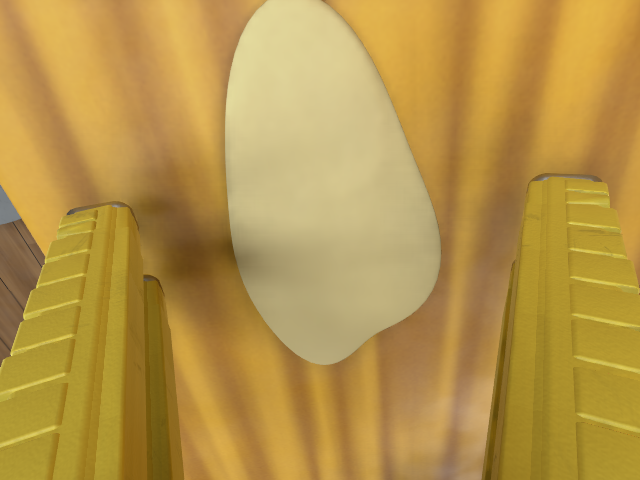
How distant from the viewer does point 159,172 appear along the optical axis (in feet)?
0.49

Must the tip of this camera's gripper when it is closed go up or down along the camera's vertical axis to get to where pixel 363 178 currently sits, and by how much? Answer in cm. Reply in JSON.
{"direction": "up", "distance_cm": 2.2}

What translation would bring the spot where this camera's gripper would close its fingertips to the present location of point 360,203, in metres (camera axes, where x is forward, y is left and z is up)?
(0.004, -0.012, 0.014)

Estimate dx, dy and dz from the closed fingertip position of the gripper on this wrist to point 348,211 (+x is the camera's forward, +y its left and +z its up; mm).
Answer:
(5, -7, 11)

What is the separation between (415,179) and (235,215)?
6.4 cm

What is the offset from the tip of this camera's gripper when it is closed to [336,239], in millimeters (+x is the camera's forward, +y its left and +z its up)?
(11, -3, 1)

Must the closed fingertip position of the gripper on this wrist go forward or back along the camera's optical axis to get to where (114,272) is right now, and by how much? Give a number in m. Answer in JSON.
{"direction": "back", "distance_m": 0.041}

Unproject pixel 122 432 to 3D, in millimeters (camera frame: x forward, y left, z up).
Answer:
(69, 32, -31)

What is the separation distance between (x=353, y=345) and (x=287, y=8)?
13.4cm

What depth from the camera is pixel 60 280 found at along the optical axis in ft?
0.34

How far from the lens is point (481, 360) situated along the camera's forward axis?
20.9 centimetres

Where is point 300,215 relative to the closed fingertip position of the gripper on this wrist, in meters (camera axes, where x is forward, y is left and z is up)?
(0.004, 0.009, 0.010)

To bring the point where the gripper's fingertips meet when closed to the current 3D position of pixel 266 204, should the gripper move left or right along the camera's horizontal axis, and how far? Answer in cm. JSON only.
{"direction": "left", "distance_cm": 2.1}

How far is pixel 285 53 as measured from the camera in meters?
0.12

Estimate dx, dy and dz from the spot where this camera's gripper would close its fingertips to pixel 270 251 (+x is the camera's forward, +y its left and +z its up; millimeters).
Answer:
(13, 21, -3)

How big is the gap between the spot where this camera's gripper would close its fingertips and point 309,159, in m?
0.03

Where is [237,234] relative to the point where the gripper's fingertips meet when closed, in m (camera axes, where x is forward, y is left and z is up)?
(0.009, 0.033, 0.003)

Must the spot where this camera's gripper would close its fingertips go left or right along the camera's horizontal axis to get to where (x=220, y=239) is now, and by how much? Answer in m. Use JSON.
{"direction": "left", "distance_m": 0.041}

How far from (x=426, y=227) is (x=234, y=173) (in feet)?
0.24

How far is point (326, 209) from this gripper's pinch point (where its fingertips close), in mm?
12
